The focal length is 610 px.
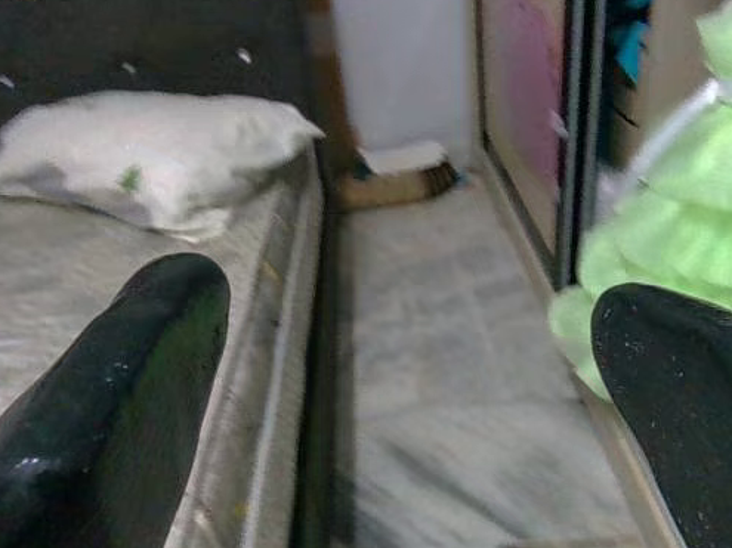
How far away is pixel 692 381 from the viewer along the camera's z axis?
75mm

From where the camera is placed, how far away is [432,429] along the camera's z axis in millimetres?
1026

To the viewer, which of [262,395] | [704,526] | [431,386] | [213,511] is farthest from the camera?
[431,386]

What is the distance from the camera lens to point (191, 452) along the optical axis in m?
0.091

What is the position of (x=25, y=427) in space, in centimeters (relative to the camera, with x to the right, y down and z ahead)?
(-3.4, 1.5, 6.1)

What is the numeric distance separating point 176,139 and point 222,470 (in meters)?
0.641

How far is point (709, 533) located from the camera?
0.075 m

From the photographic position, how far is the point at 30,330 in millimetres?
790

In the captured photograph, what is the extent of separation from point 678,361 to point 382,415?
3.321ft

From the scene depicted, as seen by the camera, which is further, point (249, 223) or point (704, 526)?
point (249, 223)

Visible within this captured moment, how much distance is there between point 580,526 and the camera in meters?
0.869

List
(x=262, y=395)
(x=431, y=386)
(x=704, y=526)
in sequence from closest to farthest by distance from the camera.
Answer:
1. (x=704, y=526)
2. (x=262, y=395)
3. (x=431, y=386)

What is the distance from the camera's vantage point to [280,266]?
95.6 centimetres

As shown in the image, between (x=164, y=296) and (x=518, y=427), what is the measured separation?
99.6cm

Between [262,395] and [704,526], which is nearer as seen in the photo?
[704,526]

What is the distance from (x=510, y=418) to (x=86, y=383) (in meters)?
1.020

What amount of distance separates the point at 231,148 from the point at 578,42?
0.588m

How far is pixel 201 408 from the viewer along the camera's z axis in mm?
95

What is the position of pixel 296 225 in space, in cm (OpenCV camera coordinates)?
(-12.4, -8.8, 108.6)

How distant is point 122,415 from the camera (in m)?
0.065

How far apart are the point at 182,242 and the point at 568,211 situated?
0.619 meters

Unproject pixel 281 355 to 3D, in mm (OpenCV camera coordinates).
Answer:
(-116, 112, 840)

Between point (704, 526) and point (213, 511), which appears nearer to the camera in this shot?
point (704, 526)
